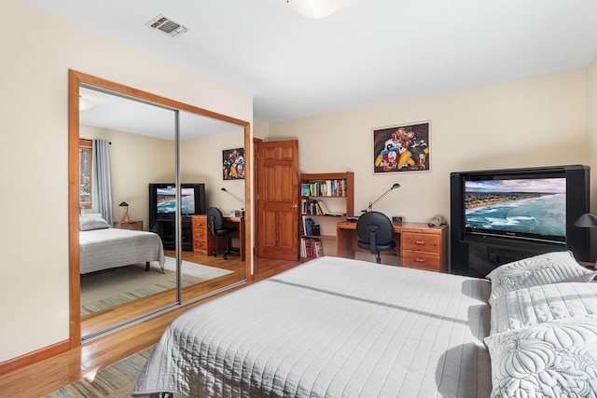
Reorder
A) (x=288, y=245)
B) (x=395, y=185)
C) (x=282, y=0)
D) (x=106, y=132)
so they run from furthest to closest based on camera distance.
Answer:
1. (x=288, y=245)
2. (x=395, y=185)
3. (x=106, y=132)
4. (x=282, y=0)

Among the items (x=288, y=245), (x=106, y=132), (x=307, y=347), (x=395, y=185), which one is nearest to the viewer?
(x=307, y=347)

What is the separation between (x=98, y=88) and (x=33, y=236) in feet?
3.99

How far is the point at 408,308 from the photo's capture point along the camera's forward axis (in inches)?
56.1

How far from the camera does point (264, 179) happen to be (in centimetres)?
489

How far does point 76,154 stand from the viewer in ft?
7.04

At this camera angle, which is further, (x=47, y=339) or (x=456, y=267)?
(x=456, y=267)

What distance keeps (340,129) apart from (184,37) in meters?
2.70

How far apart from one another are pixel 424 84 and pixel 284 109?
2014mm

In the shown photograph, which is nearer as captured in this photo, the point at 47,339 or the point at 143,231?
the point at 47,339

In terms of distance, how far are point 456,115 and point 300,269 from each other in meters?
2.98

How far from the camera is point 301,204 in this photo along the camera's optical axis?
15.5 ft

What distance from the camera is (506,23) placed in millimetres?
2215

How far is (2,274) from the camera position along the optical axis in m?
1.82

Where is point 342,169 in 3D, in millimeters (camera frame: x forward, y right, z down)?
(4523, 704, -474)

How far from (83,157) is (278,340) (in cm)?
217

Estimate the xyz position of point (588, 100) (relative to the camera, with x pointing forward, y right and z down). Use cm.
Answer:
(292, 296, -101)

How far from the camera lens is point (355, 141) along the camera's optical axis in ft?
14.4

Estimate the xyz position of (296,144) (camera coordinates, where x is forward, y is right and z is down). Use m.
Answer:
(4.62, -0.04, -0.88)

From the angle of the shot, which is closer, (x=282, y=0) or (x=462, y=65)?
(x=282, y=0)

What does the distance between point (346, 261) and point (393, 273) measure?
442mm

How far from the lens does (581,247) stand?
2.55 metres

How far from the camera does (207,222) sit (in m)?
3.30
